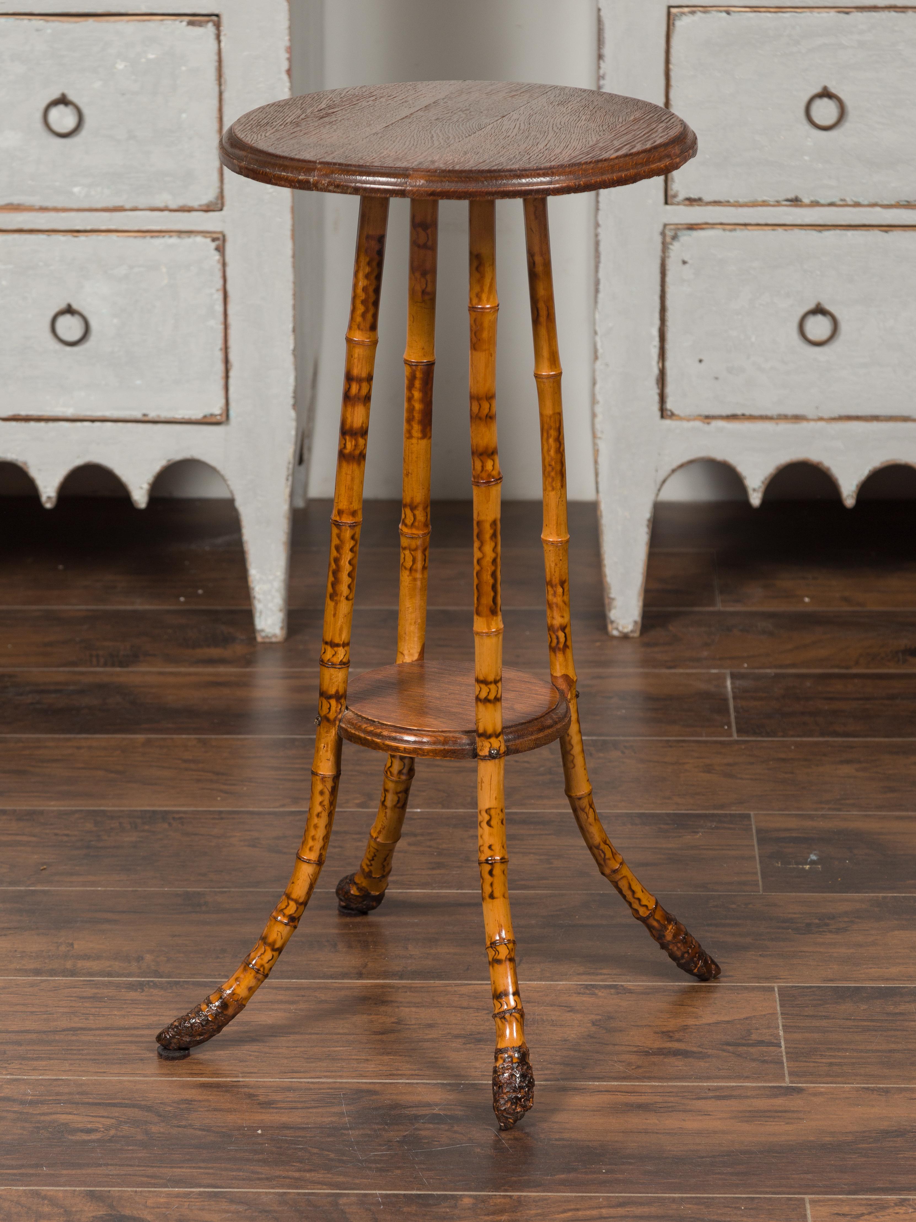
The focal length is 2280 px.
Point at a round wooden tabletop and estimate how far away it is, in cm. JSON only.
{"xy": [458, 139], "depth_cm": 164.9}
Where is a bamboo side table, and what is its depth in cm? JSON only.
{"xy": [420, 689], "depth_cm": 186.9}
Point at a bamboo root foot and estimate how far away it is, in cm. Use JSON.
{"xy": [199, 1023], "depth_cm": 180.5}
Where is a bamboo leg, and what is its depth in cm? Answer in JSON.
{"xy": [490, 683], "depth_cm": 175.0}
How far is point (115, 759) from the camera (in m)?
2.314
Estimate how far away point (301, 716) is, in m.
2.417
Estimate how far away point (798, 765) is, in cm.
229.3
